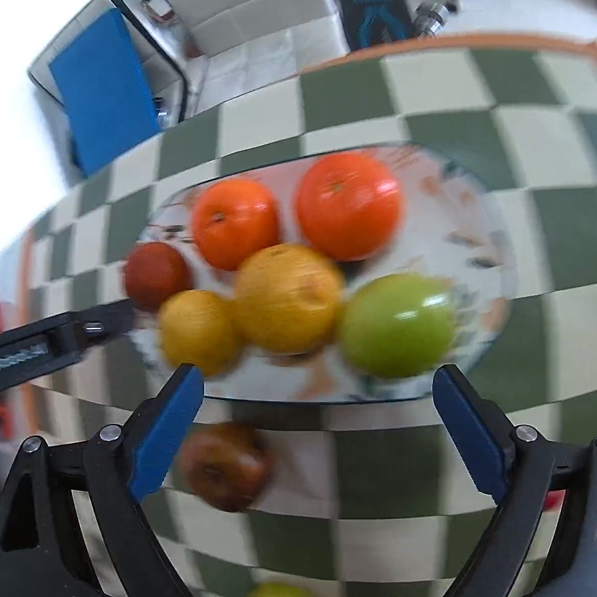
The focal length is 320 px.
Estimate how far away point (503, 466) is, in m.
0.061
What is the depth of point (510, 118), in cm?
19.1
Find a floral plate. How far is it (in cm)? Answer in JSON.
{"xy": [487, 221], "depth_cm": 16.6}
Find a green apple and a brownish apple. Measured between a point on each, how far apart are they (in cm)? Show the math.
Green apple: pixel (398, 325), depth ≈ 14.1 cm
Brownish apple: pixel (224, 473), depth ≈ 15.6 cm
Gap across the image ≈ 13.2 cm
Depth gap = 15.6 - 14.1 = 1.5 cm
Distance = sqrt(gap across the image^2 + depth gap^2) = sqrt(13.2^2 + 1.5^2) = 13.3 cm
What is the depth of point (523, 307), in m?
0.174
